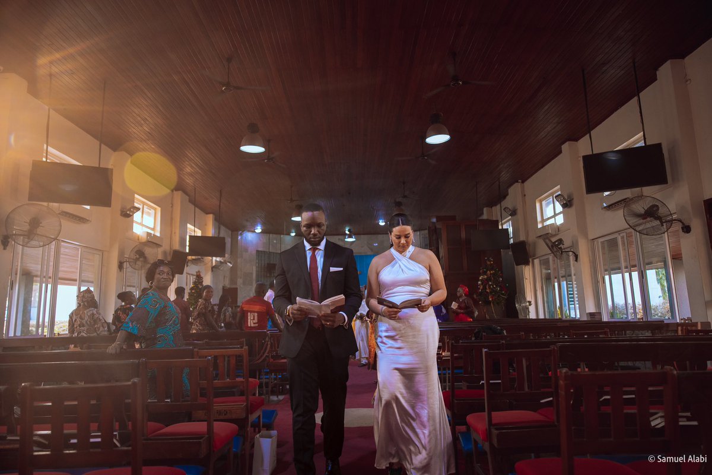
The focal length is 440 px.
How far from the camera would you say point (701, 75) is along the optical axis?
22.2 ft

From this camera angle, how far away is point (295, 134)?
9922 millimetres

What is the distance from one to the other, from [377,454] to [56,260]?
8620mm

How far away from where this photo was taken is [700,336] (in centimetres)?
280

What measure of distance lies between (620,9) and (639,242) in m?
4.92

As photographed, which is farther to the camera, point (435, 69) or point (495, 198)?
point (495, 198)

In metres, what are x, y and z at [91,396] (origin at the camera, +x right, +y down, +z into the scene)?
(-0.95, 0.57, 1.57)

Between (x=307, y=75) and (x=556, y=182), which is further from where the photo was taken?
(x=556, y=182)

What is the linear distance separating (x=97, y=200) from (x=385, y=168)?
7.41m

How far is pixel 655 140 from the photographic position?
7.83m

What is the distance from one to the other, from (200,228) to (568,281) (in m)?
13.0

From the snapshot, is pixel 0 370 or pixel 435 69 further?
pixel 435 69

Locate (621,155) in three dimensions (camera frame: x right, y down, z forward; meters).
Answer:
(4.61, -1.42, 7.60)

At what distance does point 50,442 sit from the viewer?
1.60 metres

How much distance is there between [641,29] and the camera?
20.9ft

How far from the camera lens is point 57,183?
23.9 feet

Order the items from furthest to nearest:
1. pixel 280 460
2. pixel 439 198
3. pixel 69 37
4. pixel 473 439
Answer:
pixel 439 198 → pixel 69 37 → pixel 280 460 → pixel 473 439

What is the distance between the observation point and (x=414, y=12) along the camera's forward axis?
5770mm

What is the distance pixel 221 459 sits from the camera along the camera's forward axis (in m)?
3.33

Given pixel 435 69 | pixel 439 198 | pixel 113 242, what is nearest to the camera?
pixel 435 69

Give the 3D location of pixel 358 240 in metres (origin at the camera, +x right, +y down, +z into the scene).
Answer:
(0.15, 0.15, 24.11)

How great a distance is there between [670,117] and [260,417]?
7.84 m

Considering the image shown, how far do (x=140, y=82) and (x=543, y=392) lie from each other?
7629 mm
